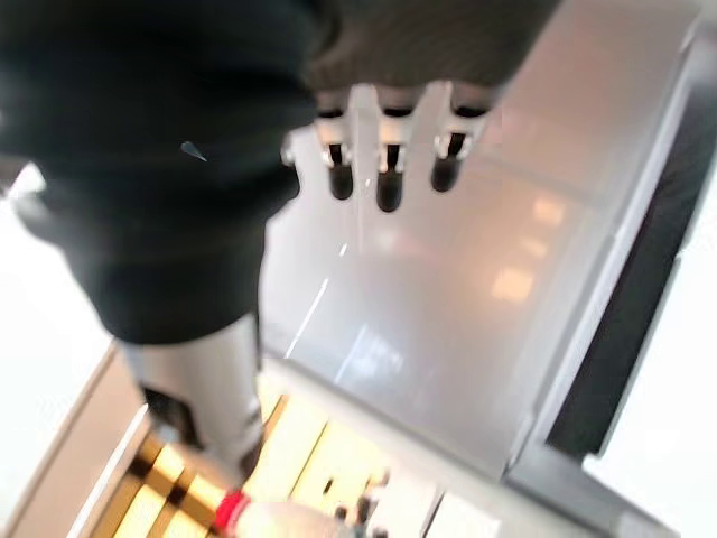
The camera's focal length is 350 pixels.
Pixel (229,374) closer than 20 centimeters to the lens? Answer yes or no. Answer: Yes
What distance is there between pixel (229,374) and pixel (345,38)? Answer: 7.5 centimeters
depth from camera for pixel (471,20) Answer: 6.3 centimeters
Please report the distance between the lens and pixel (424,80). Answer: 7.3 centimeters
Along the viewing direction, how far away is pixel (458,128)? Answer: 13.4 centimeters
